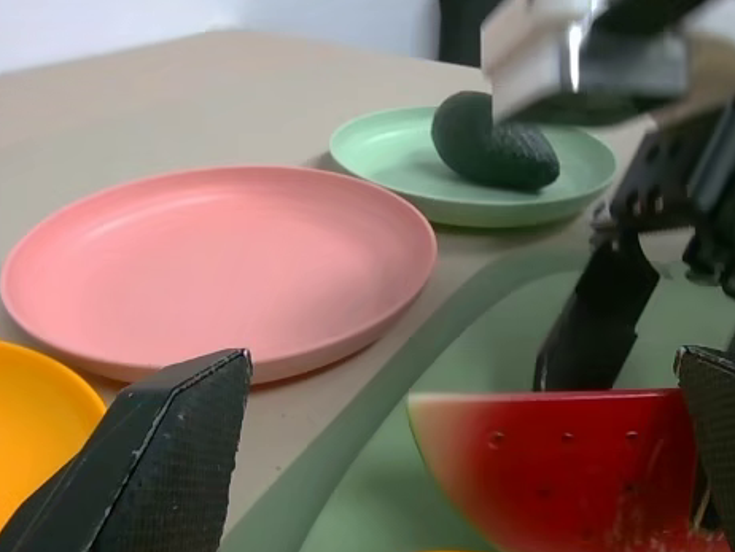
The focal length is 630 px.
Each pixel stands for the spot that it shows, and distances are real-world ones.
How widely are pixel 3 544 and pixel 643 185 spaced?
0.166 metres

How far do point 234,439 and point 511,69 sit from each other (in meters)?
0.111

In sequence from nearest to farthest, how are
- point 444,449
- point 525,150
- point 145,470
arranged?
point 145,470 → point 444,449 → point 525,150

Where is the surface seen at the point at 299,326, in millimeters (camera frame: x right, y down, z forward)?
(-29, 23, 277)

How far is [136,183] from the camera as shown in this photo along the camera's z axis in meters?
0.367

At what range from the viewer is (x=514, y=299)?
0.935 ft

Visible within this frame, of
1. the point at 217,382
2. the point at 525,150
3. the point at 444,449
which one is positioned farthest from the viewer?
the point at 525,150

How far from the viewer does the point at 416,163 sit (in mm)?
443

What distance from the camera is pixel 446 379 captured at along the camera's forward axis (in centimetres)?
23.5

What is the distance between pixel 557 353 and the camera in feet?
0.653

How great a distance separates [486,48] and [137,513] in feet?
0.471

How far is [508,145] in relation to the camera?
39.0 centimetres

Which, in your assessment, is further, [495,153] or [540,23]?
[495,153]

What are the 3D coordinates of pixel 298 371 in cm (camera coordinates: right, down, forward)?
(-2.7, 3.7, 24.3)

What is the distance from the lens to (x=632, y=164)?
7.22 inches

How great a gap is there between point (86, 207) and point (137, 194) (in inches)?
1.16

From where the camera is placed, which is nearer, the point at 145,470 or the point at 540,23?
the point at 145,470

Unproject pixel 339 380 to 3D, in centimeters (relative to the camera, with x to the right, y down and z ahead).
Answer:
(-1.1, 4.2, 24.8)

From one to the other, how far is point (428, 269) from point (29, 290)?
177 mm

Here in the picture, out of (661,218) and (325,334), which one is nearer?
(661,218)

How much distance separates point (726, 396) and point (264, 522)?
0.465ft

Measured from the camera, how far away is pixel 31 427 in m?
0.214

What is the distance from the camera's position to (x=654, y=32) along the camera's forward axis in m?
0.143
